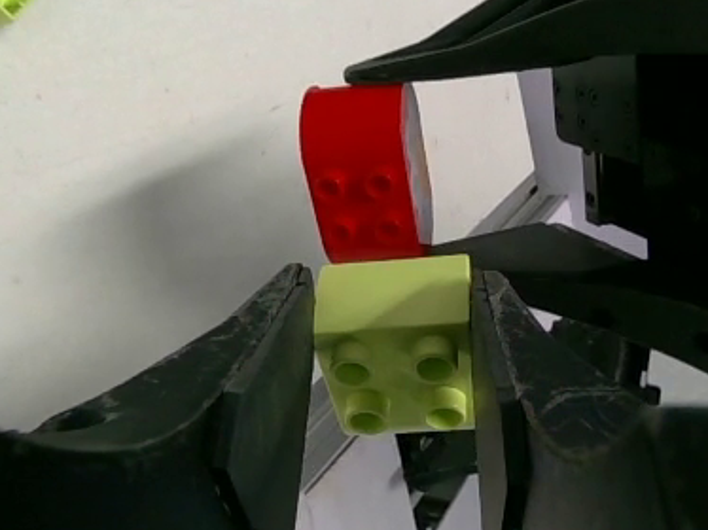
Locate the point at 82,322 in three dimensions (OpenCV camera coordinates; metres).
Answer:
(-0.110, 0.023, 0.317)

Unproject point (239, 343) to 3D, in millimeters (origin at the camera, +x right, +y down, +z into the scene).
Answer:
(-15, 10, 104)

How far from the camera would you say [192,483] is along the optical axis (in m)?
0.07

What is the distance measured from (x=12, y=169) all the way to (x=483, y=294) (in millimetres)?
228

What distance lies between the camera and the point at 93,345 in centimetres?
32.2

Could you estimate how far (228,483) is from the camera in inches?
3.30

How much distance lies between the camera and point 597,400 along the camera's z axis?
0.08 meters

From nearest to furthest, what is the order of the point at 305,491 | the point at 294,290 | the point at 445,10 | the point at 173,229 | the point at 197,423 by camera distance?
the point at 197,423 < the point at 294,290 < the point at 173,229 < the point at 305,491 < the point at 445,10

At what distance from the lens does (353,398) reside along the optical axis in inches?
6.29

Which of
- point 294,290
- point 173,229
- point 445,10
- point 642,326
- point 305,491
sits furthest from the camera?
point 445,10

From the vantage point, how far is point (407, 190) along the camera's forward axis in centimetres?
22.7

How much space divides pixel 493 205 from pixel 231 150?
0.32m

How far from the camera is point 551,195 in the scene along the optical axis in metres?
0.78

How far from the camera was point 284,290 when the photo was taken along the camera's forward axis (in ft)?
0.43

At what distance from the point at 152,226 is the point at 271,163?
0.289ft

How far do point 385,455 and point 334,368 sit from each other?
0.36 m

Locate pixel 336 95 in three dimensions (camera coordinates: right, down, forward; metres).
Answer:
(-0.005, -0.053, 0.231)

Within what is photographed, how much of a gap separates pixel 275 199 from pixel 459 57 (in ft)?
0.70

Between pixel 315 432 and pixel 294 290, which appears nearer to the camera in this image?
pixel 294 290

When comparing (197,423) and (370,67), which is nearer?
(197,423)

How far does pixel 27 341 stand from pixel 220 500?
243 millimetres

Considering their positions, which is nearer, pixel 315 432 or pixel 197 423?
pixel 197 423

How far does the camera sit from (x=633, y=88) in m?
0.22
